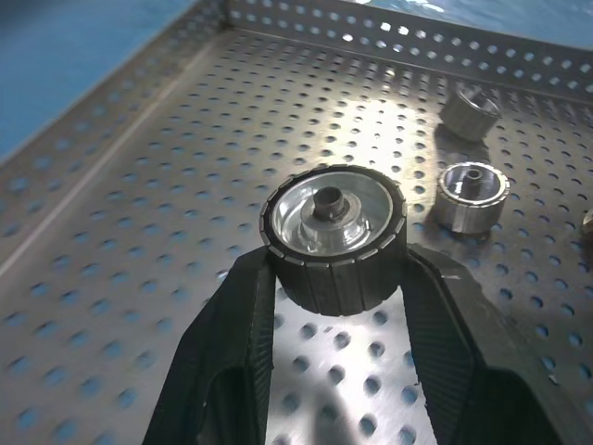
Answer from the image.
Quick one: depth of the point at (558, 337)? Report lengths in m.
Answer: around 0.162m
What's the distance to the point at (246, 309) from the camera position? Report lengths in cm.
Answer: around 7.3cm
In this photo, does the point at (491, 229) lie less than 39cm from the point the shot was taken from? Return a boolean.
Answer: true
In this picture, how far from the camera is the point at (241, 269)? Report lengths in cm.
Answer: around 8.6cm
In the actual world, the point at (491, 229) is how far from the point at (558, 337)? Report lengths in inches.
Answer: around 2.4in
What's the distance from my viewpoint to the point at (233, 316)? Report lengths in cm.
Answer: around 7.2cm
